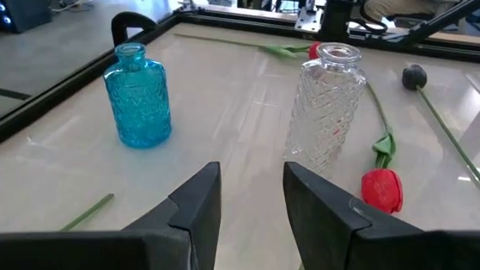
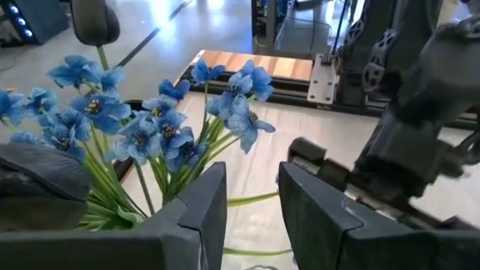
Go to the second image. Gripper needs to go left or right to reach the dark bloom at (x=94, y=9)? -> left
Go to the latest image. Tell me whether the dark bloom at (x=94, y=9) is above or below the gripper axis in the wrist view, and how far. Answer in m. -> up 0.068 meters
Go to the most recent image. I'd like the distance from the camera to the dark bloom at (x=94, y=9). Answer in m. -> 0.199 meters
